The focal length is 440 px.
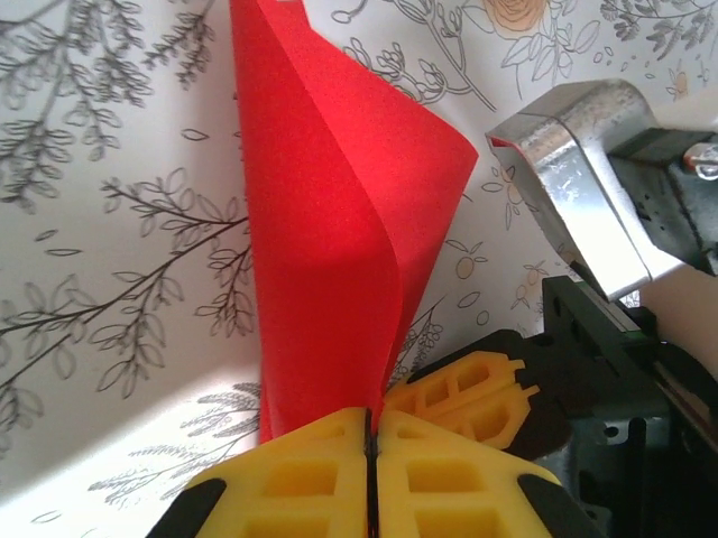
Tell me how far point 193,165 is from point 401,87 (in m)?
0.066

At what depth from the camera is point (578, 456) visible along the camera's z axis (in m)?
0.095

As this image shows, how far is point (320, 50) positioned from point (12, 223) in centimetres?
7.9

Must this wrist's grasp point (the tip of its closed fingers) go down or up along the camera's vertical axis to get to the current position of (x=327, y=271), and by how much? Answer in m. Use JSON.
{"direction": "up", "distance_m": 0.034}

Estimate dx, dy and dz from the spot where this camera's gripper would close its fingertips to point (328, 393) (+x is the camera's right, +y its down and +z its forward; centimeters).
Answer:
(-1.1, -0.1, 2.3)

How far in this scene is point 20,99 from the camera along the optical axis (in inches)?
3.28

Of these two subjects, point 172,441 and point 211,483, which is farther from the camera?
point 172,441

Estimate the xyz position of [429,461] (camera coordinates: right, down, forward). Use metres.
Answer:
(0.011, 0.031, 0.069)

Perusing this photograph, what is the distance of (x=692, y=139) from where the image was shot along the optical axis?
0.067m

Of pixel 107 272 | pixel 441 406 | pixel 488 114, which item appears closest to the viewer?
pixel 107 272

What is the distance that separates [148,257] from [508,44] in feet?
0.449

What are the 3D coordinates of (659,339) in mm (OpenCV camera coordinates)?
(83, 19, 121)

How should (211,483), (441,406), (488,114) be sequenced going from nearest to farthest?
(211,483)
(441,406)
(488,114)

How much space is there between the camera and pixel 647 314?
12.2 centimetres

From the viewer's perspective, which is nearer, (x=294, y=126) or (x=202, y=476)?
(x=202, y=476)

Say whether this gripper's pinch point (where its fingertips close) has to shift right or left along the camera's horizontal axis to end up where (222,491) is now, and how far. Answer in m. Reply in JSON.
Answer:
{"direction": "left", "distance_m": 0.021}

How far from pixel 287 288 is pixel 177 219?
3.1 centimetres

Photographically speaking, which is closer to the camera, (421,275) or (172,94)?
(172,94)

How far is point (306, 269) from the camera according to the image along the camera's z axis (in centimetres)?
11.2

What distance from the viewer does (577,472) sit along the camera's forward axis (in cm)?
9.5

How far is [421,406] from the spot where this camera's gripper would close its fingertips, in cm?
3.7

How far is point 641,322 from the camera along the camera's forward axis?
12.2 centimetres

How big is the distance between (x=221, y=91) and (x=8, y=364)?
0.074m

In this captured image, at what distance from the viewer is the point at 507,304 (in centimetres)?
17.1

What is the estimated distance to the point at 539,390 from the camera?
0.107 m

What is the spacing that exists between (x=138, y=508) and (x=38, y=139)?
8.7cm

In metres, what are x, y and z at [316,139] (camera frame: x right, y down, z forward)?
(-0.011, -0.032, 0.108)
